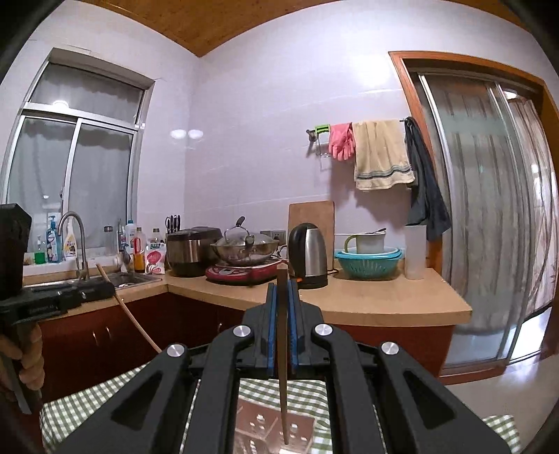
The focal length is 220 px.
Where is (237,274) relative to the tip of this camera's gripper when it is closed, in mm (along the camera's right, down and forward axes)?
(-175, 117, 703)

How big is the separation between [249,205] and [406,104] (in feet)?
3.693

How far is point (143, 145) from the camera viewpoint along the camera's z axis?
1245 millimetres

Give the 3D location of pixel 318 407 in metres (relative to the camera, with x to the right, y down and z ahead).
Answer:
(0.089, 0.409, 0.382)

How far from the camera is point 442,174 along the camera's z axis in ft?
2.937

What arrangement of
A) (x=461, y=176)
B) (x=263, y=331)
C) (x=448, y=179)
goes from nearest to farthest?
(x=263, y=331) → (x=448, y=179) → (x=461, y=176)

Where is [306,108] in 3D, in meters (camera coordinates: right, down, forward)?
(0.155, -0.768, 1.122)

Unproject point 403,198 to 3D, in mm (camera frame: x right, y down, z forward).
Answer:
(605, -184, 926)

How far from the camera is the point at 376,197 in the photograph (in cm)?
99.1

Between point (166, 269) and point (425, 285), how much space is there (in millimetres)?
1290

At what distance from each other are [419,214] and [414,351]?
613mm

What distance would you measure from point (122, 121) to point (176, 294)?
1382mm

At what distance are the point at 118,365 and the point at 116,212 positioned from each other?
1136 millimetres

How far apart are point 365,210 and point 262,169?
0.659 metres

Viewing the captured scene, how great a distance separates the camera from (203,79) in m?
1.554

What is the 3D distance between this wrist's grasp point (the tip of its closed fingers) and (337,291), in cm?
60.6

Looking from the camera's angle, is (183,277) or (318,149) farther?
(318,149)

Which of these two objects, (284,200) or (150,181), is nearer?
(284,200)

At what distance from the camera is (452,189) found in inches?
33.91

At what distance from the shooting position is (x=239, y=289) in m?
0.783

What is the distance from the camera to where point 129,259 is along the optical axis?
1053mm

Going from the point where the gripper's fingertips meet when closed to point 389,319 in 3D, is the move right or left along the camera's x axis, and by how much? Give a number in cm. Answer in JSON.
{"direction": "right", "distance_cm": 26.8}

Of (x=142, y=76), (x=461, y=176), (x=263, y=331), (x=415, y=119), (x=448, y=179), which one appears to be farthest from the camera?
(x=142, y=76)

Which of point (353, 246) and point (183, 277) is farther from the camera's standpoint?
point (183, 277)

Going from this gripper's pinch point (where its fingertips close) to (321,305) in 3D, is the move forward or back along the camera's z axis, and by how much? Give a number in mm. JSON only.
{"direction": "forward", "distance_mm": 445}

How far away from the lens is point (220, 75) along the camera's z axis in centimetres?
144.9

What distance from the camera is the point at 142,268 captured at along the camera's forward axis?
41.70 inches
